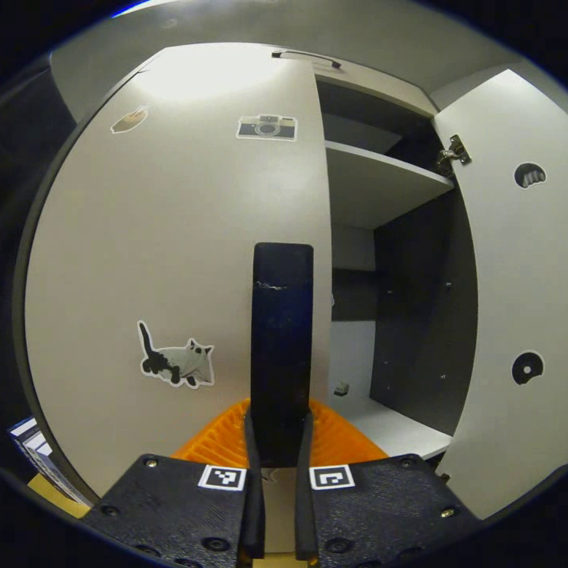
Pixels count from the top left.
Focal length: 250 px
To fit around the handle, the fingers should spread 1.3 inches.
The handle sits 5.1 inches from the camera.
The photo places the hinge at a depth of 9.9 inches.
